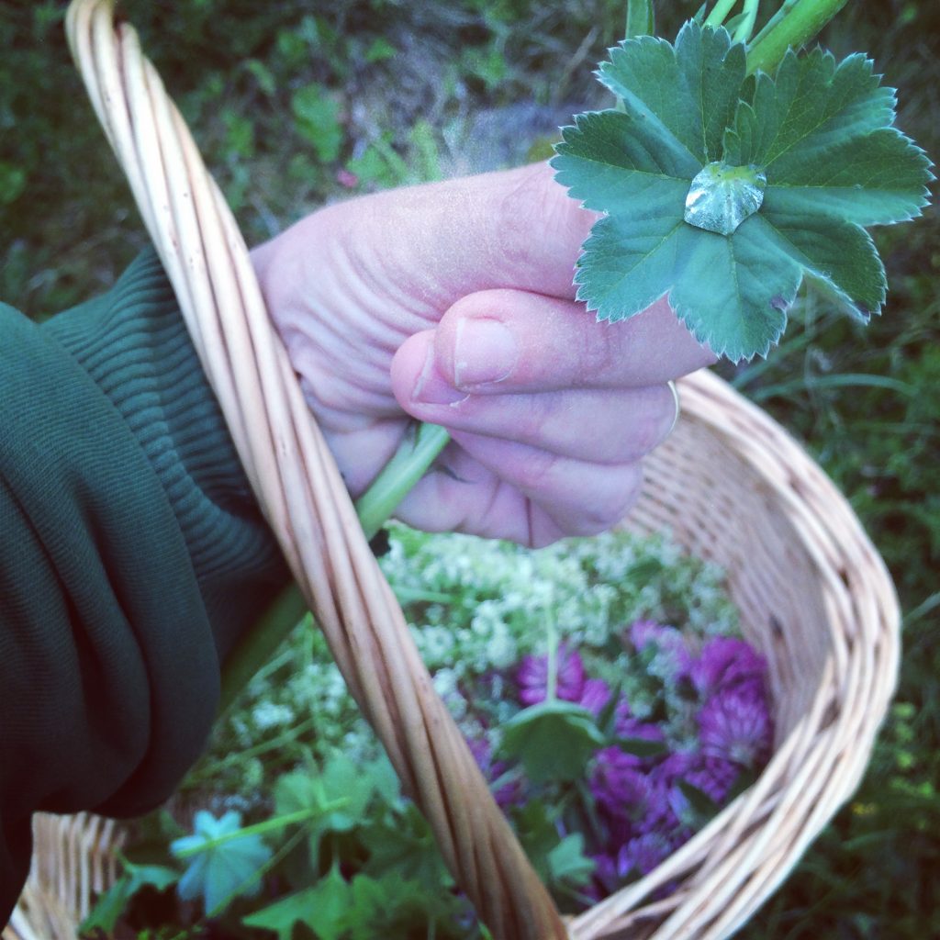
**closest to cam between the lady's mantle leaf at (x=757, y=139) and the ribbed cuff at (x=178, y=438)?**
The lady's mantle leaf.

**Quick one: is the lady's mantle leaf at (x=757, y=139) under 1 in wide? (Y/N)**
N.

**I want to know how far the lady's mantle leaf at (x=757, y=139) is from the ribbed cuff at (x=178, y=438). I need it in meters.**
Around 0.181 m.

